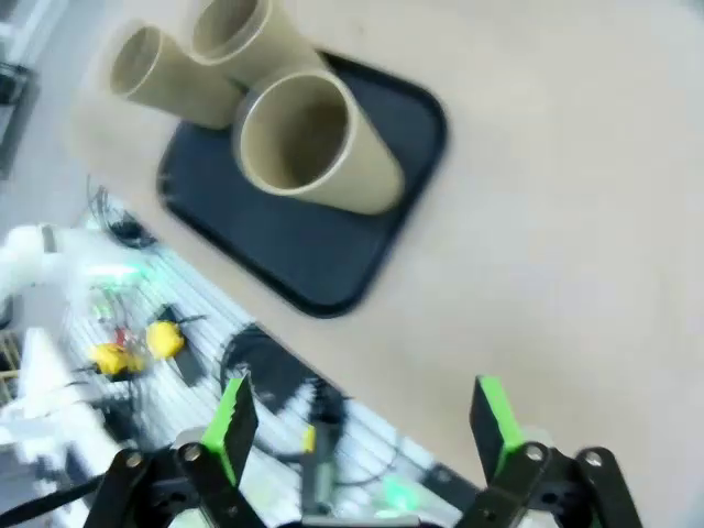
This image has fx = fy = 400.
<question>Distance of point (174, 476) relative to point (409, 455)?
(1) 77.0 cm
(2) 47.4 cm
(3) 125.1 cm</question>
<answer>(2) 47.4 cm</answer>
<question>Could you estimate how far point (585, 95) is from the camera?
(1) 14.8 cm
(2) 30.5 cm
(3) 7.2 cm
(4) 63.1 cm</question>
<answer>(2) 30.5 cm</answer>
<question>How much deeper does point (438, 278) sit in the image than point (498, 440)?
(1) 107.2 cm
(2) 26.6 cm
(3) 53.4 cm</question>
<answer>(2) 26.6 cm</answer>
<question>Camera distance of point (442, 130)?
(1) 36.8 cm
(2) 20.3 cm
(3) 11.2 cm
(4) 66.8 cm</question>
<answer>(1) 36.8 cm</answer>
